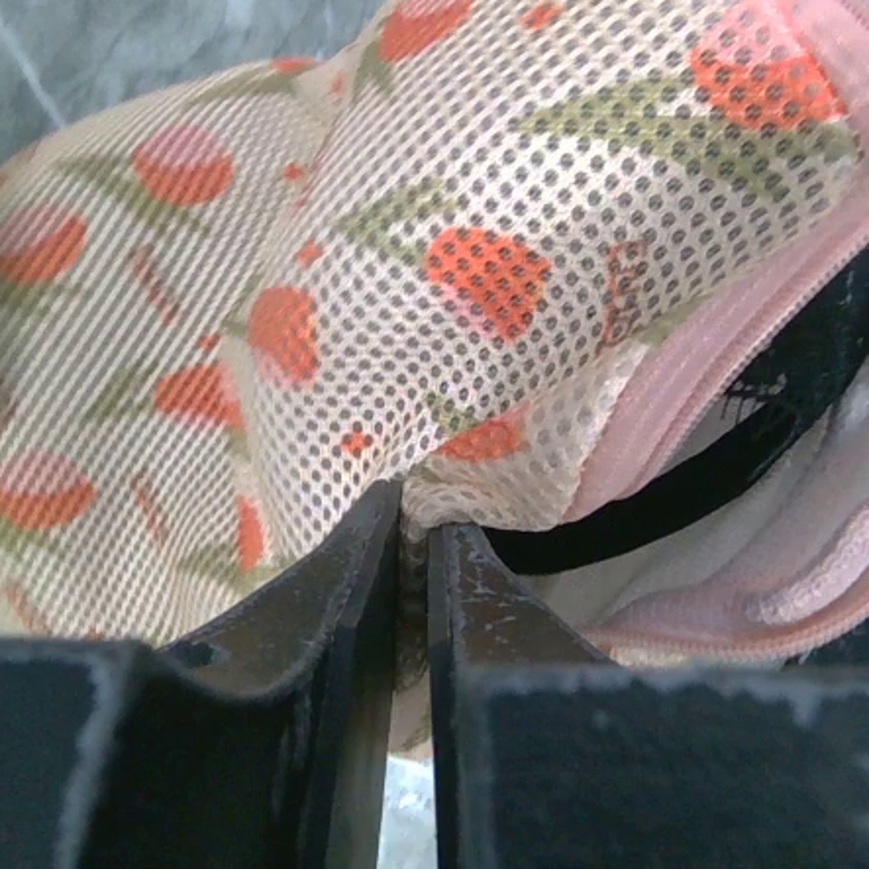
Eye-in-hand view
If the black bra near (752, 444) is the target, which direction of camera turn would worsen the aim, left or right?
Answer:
left
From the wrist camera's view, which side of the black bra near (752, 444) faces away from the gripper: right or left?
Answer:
right
